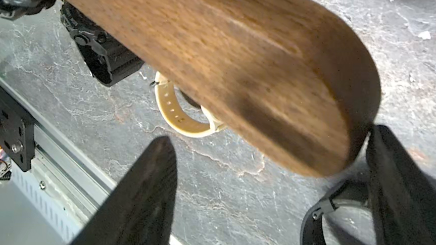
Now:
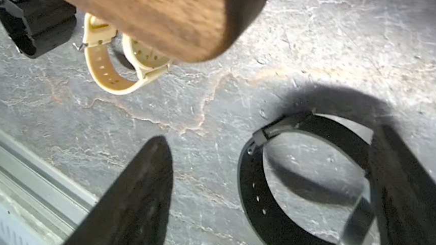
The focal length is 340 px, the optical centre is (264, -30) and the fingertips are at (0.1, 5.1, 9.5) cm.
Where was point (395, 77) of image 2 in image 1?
out of view
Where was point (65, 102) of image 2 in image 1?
[127, 123]
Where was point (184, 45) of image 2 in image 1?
[295, 161]
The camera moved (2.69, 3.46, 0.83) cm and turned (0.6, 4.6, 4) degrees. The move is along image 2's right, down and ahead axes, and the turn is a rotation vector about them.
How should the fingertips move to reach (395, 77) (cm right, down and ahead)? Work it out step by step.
In image 1: out of view, so can't triangulate
Estimated depth ≈ 14.9 cm
Right of the camera ≈ 5.8 cm
Down from the camera ≈ 4.4 cm
From the fingertips = (right, down, depth) - fingertips = (5.8, 4.4, 14.9) - (0.1, 5.1, 9.5) = (5.7, -0.7, 5.4) cm
Would the fingertips close on that exact spot? no
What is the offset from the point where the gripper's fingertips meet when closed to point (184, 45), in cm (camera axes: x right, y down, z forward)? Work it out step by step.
In image 1: (295, 161)
Lens distortion: small
With the camera's turn undone = (295, 161) rotated by (-0.6, -4.6, -4) degrees = (281, 163)
Parallax in y = 163 - 45 = 118 px
Pixels from centre = 163 - (-30) = 193 px
Depth = (focal length · move down - pixels from centre · move ahead) / parallax = (340 · 3.46 - 193 · 0.83) / 118 = (1176.4 - 160.19) / 118 = 1016.21 / 118 = 8.6 cm
Right of the camera = (x - centre x) · depth / focal length = (184 - 264) · 8.6 / 340 = -2.0 cm
Down from the camera = (y - centre y) · depth / focal length = (45 - (-30)) · 8.6 / 340 = 1.9 cm
From the fingertips = (right, down, depth) - fingertips = (-2.0, 1.9, 8.6) - (0.1, 5.1, 9.5) = (-2.1, -3.2, -0.9) cm
Would the fingertips close on that exact spot? no
